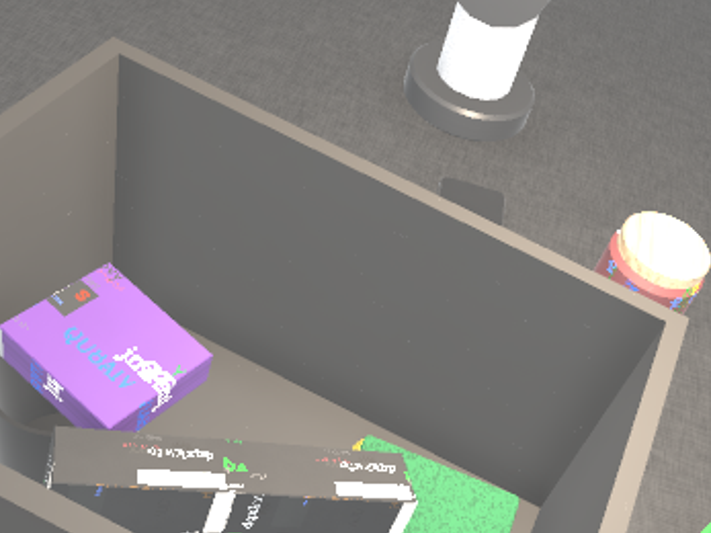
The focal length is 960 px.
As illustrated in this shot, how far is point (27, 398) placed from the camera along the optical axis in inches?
25.57

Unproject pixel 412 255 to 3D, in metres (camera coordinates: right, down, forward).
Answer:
(0.037, -0.007, 0.614)

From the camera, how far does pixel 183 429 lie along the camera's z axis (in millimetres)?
693

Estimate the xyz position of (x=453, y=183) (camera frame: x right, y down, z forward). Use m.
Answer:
(0.098, -0.082, 0.954)

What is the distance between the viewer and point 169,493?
50.3 centimetres

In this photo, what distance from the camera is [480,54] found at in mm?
985

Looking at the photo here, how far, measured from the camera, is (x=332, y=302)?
0.67 meters

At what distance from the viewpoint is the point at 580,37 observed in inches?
48.72

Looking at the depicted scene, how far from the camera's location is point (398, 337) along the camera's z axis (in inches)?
26.13

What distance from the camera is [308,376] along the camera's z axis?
731 millimetres

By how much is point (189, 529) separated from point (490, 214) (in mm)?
506

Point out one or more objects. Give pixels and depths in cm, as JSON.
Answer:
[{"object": "sponge", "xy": [445, 529], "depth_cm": 60.8}, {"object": "box", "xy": [234, 490], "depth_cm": 51.4}]
